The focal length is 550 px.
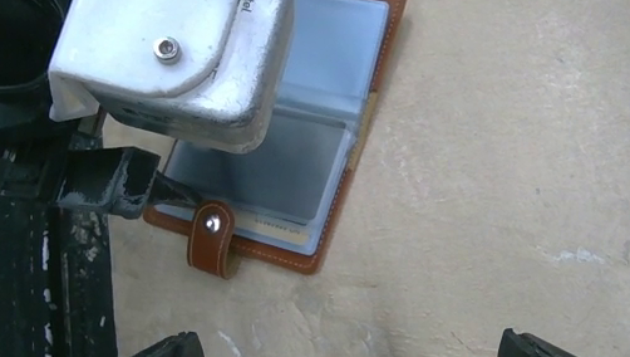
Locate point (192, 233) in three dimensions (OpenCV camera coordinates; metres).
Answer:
(-0.058, 0.027, 0.266)

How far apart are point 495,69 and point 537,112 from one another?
0.106ft

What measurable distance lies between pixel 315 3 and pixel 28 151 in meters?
0.159

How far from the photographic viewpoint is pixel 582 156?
0.255m

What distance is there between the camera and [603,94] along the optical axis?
26.3 centimetres

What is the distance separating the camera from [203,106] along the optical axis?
131mm

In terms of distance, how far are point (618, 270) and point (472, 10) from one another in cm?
15.6

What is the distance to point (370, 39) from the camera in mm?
286

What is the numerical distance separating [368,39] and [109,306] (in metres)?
0.194

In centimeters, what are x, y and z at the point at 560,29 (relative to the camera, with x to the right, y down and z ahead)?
(12.8, -7.7, 28.1)

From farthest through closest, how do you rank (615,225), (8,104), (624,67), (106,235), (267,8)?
1. (106,235)
2. (624,67)
3. (615,225)
4. (8,104)
5. (267,8)

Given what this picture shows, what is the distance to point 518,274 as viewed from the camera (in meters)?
0.243

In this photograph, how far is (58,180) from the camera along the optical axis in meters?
0.205

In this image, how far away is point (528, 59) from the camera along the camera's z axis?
0.280 m

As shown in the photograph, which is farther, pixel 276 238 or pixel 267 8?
pixel 276 238

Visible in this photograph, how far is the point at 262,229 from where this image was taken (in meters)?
0.274

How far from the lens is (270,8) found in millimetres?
128

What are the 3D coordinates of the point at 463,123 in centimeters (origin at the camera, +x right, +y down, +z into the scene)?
(7.6, -2.8, 27.6)

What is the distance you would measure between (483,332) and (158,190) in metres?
0.156

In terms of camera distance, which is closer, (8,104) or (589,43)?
(8,104)

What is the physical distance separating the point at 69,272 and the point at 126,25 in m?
0.216

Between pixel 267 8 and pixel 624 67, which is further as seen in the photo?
pixel 624 67

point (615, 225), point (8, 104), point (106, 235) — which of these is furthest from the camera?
point (106, 235)
